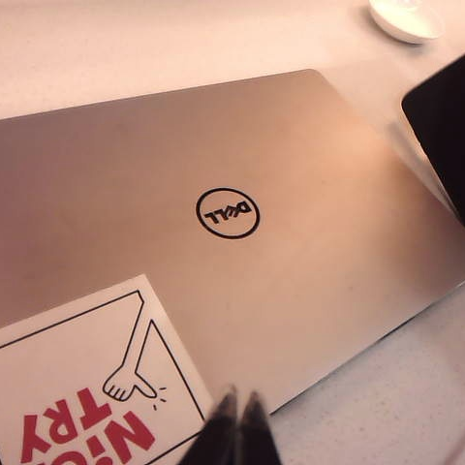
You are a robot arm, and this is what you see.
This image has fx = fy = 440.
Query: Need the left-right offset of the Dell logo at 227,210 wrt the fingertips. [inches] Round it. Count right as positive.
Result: -1
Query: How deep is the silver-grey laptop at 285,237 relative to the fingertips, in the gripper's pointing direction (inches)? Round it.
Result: 7
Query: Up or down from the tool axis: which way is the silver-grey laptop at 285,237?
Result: down
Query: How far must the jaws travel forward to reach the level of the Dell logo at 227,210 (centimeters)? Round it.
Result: 18
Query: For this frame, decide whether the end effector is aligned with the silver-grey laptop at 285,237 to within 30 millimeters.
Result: no
